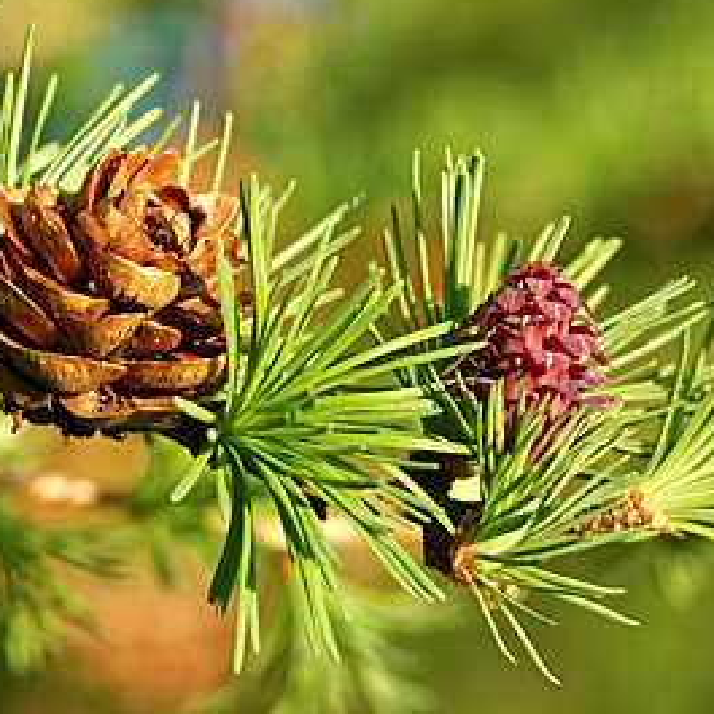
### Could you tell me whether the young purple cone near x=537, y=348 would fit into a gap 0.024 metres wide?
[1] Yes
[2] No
[1] Yes

